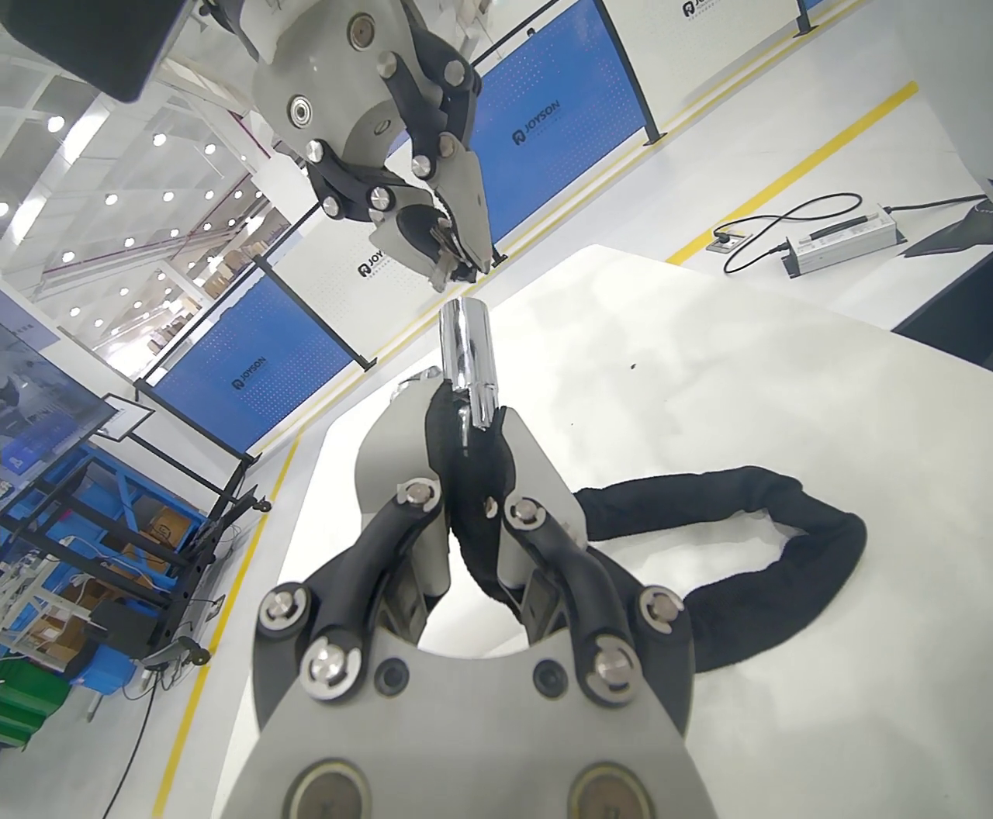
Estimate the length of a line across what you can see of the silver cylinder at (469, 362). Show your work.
True size ≈ 1.8 cm
Edge pixels: (443, 366), (494, 360)
Size in pixels = √((494 − 443)² + (366 − 360)²) = 51 px
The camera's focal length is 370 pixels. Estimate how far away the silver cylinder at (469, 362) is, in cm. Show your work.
Distance = focal length × true size ÷ size in pixels = 370 × 1.8 ÷ 51 = 13.1 cm
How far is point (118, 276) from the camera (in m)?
4.006
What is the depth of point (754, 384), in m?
0.261
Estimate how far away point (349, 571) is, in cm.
7.3
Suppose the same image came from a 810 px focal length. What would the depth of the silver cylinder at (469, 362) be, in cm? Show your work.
Distance = focal length × true size ÷ size in pixels = 810 × 1.8 ÷ 51 = 28.6 cm
